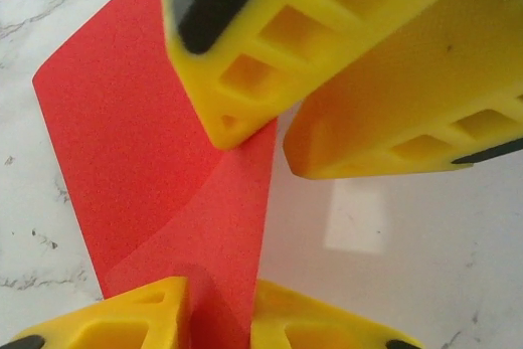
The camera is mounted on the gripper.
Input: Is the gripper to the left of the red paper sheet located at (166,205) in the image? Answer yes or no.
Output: No
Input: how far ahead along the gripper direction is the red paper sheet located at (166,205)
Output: ~0.037 m
